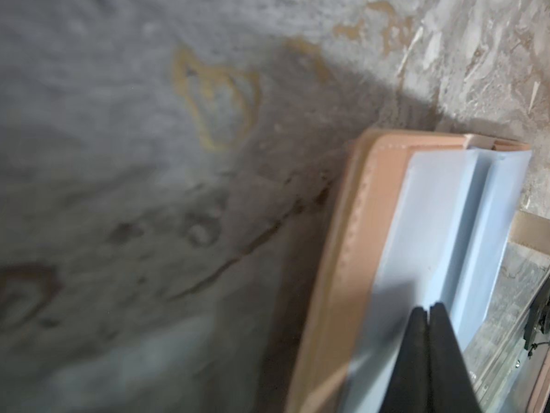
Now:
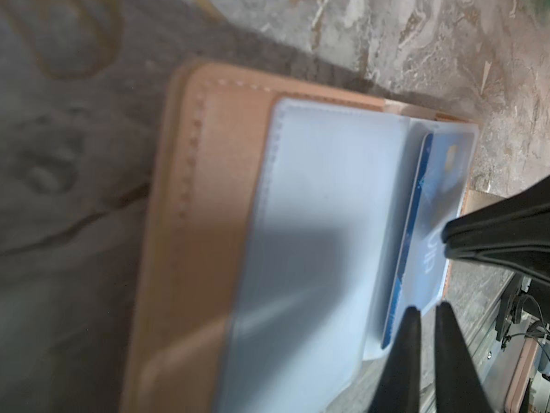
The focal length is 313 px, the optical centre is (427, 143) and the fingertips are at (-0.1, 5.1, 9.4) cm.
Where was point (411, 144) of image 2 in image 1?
[478, 173]
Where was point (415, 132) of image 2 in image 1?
[482, 161]
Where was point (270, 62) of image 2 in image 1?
[364, 111]
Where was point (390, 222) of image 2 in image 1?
[456, 246]
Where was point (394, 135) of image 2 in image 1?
[468, 167]
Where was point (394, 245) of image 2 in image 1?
[456, 268]
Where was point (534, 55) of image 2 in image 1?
out of view
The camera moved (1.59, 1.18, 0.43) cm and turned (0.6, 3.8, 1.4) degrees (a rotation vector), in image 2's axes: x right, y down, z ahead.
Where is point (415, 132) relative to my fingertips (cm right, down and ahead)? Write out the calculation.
In image 1: (482, 161)
Lens distortion: small
Corrected for the turn = (482, 161) rotated by (-0.6, -3.8, -1.4) degrees = (461, 163)
Shift in x = 461 - 415 = 46 px
Pixels from centre = 461 - 427 = 34 px
Depth = (focal length · move right - pixels from centre · move ahead) / shift = (313 · 1.59 - 34 · 0.43) / 46 = (497.67 - 14.62) / 46 = 483.05 / 46 = 10.5 cm
Right of the camera = (x - centre x) · depth / focal length = (415 - 427) · 10.5 / 313 = -0.4 cm
Down from the camera = (y - centre y) · depth / focal length = (132 - 143) · 10.5 / 313 = -0.4 cm
Offset = (right, down, depth) - fingertips = (-0.4, -0.4, 10.5) - (-0.1, 5.1, 9.4) = (-0.3, -5.5, 1.1) cm
Would the fingertips close on that exact spot? no
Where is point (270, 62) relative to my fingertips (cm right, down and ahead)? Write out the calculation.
In image 1: (364, 111)
Lens distortion: small
Corrected for the turn = (364, 111) rotated by (-0.6, -3.8, -1.4) degrees = (341, 116)
Shift in x = 341 - 270 = 71 px
Pixels from centre = 341 - 427 = -86 px
Depth = (focal length · move right - pixels from centre · move ahead) / shift = (313 · 1.59 - (-86) · 0.43) / 71 = (497.67 - (-36.98)) / 71 = 534.65 / 71 = 7.5 cm
Right of the camera ≈ -3.8 cm
Down from the camera ≈ -1.8 cm
Offset = (right, down, depth) - fingertips = (-3.8, -1.8, 7.5) - (-0.1, 5.1, 9.4) = (-3.7, -6.9, -1.9) cm
Would the fingertips close on that exact spot? no
